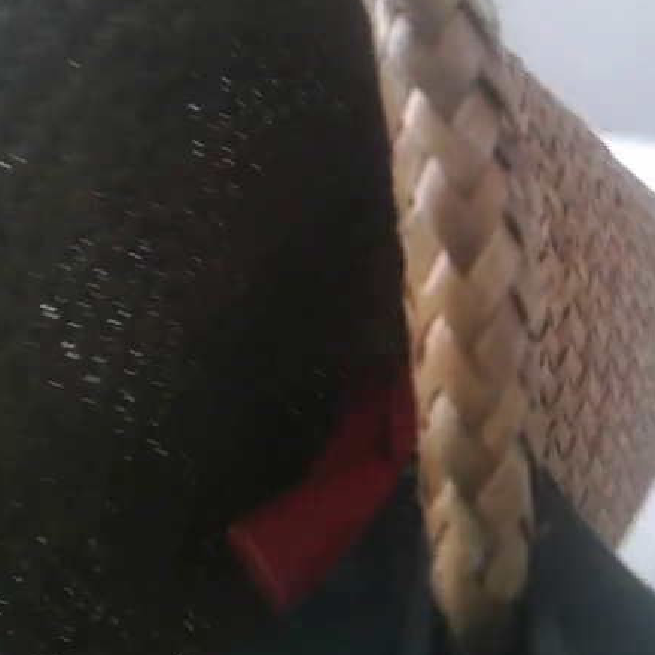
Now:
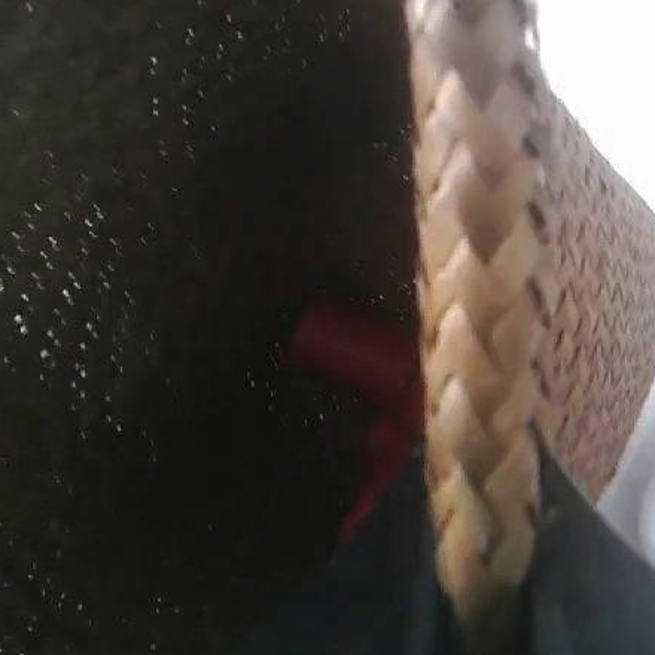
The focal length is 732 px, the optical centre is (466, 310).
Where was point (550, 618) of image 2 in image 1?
on the gripper
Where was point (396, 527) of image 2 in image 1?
on the gripper
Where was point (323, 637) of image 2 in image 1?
on the gripper
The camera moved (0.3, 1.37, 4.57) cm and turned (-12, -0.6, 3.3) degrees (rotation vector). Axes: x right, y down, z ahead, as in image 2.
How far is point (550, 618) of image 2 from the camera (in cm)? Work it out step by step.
Match in image 1: it moves with the camera, so can't triangulate
Depth ~ 7.2 cm
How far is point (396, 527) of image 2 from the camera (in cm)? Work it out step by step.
Match in image 1: it moves with the camera, so can't triangulate
Depth ~ 8.9 cm
